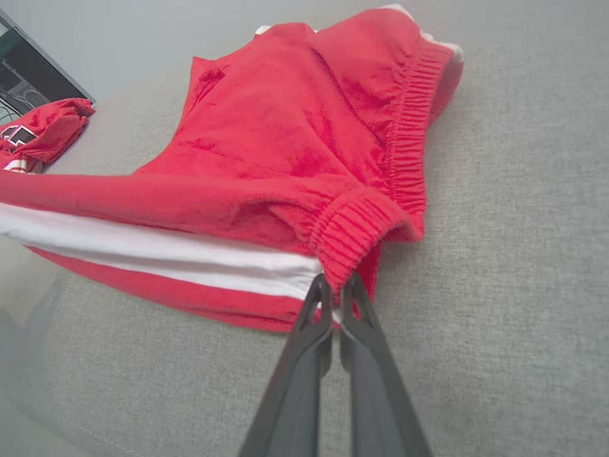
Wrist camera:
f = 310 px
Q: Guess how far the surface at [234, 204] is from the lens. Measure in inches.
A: 5.6in or so.
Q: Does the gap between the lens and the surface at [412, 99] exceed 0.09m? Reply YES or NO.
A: YES.
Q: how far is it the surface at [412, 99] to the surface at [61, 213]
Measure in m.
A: It's about 0.199m.
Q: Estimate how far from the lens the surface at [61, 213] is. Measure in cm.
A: It's roughly 18.4cm from the lens.
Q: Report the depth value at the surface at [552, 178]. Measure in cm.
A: Close to 13.2cm.
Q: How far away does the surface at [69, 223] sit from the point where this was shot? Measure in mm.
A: The depth is 180mm.
